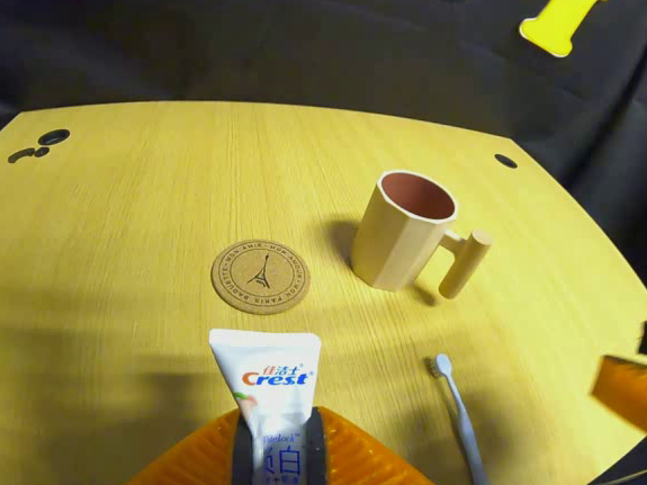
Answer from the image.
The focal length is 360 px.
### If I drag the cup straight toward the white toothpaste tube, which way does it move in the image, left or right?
left

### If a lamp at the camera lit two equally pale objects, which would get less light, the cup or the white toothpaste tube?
the cup

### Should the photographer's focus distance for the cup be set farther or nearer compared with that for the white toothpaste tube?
farther

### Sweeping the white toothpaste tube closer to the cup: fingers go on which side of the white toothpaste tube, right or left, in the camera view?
left

